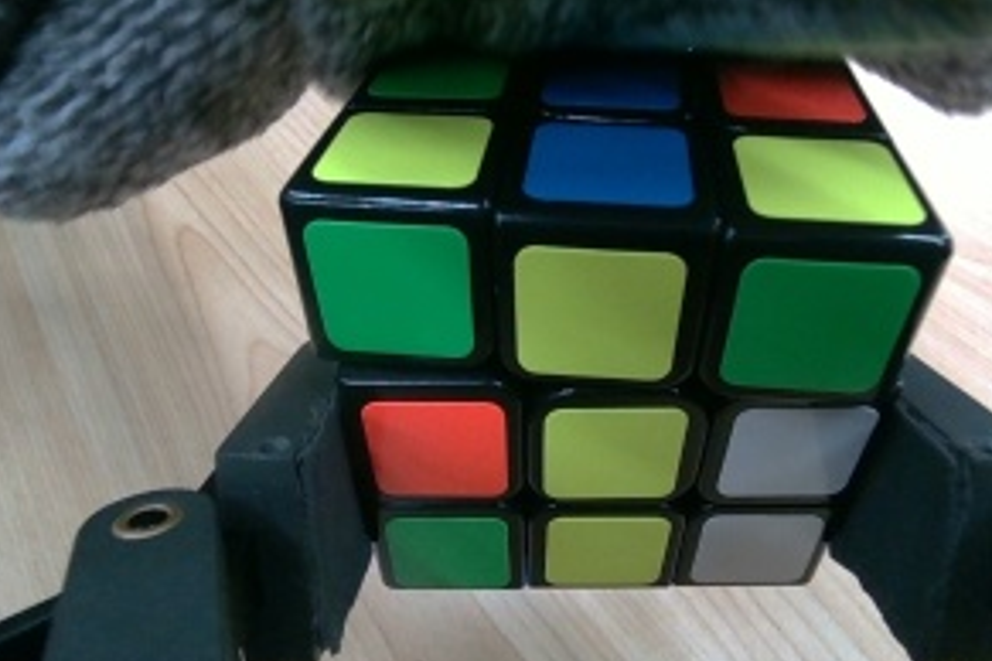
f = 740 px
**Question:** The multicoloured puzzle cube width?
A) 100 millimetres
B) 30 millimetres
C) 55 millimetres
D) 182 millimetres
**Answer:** C

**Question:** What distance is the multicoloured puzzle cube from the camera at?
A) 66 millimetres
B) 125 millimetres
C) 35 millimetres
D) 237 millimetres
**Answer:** A

